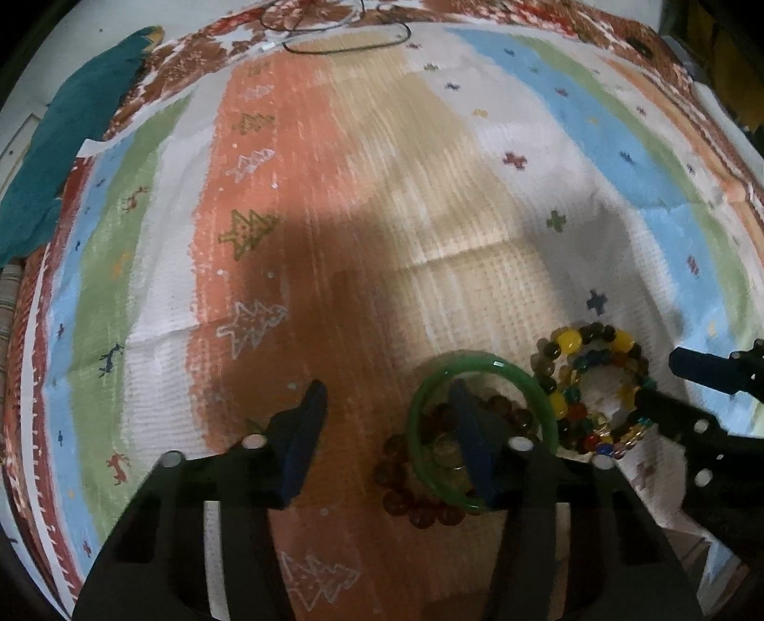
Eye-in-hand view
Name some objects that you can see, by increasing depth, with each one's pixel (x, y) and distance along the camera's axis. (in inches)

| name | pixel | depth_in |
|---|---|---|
| multicolored bead bracelet | [582, 430] | 4.5 |
| green jade bangle | [537, 402] | 4.9 |

